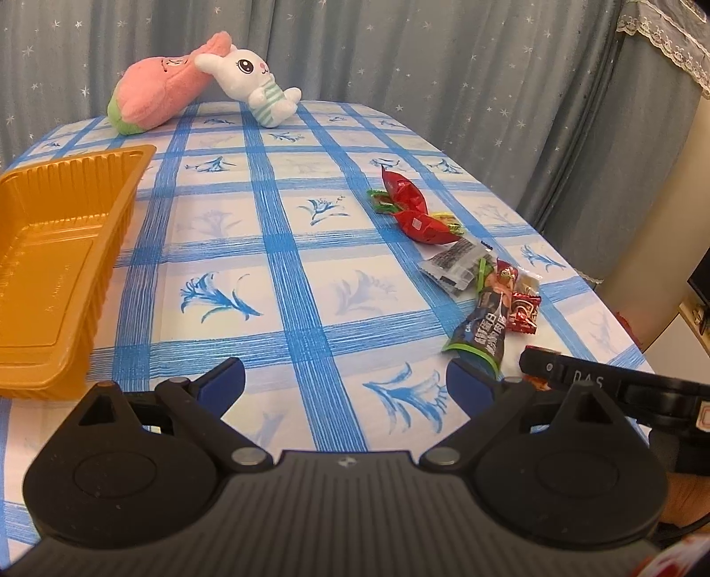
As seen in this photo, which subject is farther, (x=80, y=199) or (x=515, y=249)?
(x=515, y=249)

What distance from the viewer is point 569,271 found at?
339 mm

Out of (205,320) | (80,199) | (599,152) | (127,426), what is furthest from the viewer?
(599,152)

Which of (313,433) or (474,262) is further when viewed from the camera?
(474,262)

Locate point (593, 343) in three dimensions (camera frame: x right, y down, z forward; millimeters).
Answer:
(243, 62, 254)

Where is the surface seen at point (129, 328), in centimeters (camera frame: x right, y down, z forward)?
(-15.0, 3.3, 19.3)

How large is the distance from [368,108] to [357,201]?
48.8cm

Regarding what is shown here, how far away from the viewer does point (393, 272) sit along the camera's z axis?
286 mm

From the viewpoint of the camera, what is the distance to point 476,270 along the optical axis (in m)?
0.271

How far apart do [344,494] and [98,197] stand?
0.356m

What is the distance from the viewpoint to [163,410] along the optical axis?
0.254ft

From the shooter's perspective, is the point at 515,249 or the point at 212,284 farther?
the point at 515,249

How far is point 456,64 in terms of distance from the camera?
792mm

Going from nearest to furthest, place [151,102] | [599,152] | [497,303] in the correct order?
[497,303], [151,102], [599,152]

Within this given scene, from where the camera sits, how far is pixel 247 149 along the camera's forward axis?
1.402 ft

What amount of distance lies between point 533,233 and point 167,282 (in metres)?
0.430

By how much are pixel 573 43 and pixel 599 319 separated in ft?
3.479

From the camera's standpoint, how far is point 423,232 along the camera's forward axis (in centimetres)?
30.1

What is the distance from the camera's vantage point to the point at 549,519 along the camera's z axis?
0.036 m

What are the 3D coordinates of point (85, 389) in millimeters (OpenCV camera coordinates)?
(-160, 67, 149)

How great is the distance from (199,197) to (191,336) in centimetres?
18.3

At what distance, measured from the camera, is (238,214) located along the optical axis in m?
0.312

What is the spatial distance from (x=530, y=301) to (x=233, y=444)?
26.9 cm
